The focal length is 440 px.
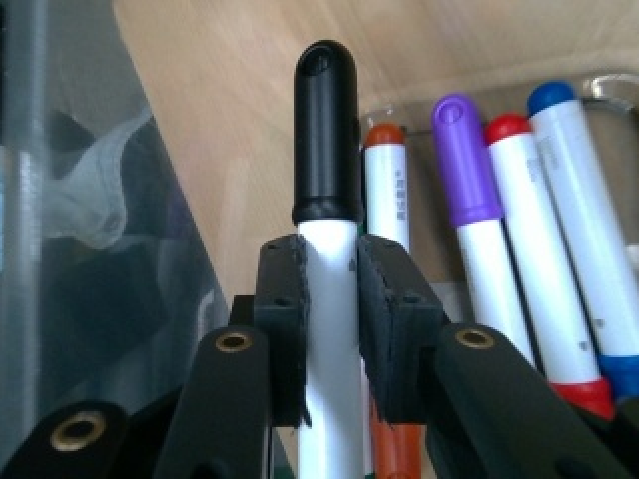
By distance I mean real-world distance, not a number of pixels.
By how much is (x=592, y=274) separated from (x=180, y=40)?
0.683 feet

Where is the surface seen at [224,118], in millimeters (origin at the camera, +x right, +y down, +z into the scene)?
(-46, -58, 207)

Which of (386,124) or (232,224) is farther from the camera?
(232,224)

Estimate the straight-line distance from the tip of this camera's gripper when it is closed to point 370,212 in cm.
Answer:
4.9

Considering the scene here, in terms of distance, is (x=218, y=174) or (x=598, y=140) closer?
(x=598, y=140)

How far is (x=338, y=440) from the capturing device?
9.1 cm

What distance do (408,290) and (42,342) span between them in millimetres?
199

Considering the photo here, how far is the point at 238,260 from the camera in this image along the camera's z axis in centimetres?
20.0

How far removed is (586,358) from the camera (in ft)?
0.451

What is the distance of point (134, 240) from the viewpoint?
8.66 inches

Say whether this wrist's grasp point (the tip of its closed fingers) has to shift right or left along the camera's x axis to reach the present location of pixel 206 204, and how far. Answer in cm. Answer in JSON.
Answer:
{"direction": "left", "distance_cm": 5.7}

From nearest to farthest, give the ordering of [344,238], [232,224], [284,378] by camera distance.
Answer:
[284,378]
[344,238]
[232,224]

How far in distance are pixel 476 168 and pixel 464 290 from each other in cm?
4.7

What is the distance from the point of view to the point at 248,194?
0.658 ft

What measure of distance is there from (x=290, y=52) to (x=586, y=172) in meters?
0.130

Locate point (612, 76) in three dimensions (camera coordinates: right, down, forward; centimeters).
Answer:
(10.3, -5.7, 15.8)

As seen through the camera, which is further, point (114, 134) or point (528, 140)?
point (114, 134)

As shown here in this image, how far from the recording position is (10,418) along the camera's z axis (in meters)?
0.183

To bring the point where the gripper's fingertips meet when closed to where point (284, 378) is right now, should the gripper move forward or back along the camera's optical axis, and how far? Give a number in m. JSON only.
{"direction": "back", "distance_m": 0.036}

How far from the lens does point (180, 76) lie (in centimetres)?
21.7

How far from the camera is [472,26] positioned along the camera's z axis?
17.5cm

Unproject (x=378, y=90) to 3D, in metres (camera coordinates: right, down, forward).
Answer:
(0.025, -0.063, 0.185)

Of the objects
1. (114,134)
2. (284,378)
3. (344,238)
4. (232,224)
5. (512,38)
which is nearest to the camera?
(284,378)

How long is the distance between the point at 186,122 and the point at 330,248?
144 mm

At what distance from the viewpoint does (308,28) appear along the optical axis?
0.197 meters

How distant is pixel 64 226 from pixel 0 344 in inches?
2.66

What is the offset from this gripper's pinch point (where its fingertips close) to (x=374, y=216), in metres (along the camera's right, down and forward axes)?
(0.017, -0.015, 0.042)
